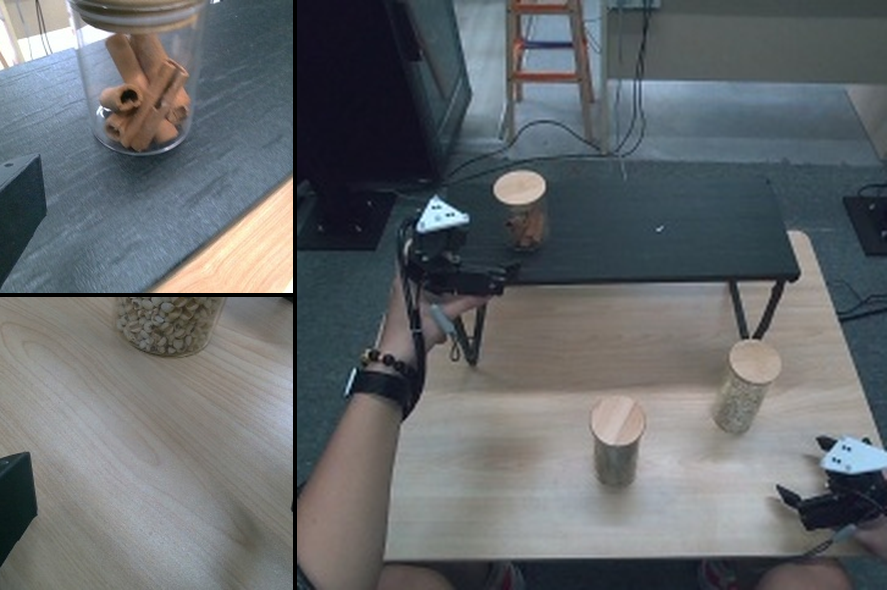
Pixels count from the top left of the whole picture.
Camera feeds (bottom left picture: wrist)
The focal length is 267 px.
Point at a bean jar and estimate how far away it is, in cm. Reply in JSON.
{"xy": [166, 324], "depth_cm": 14.1}
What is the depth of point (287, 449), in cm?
13.2
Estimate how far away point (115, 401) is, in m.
0.138
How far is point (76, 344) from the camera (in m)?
0.158
